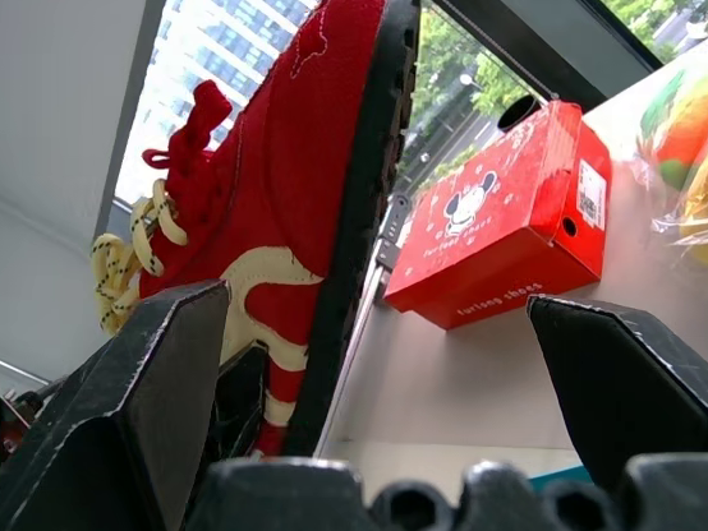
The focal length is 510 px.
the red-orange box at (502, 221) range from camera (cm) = 41.3
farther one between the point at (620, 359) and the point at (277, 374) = point at (277, 374)
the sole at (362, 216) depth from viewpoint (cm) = 12.9
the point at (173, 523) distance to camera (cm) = 6.6
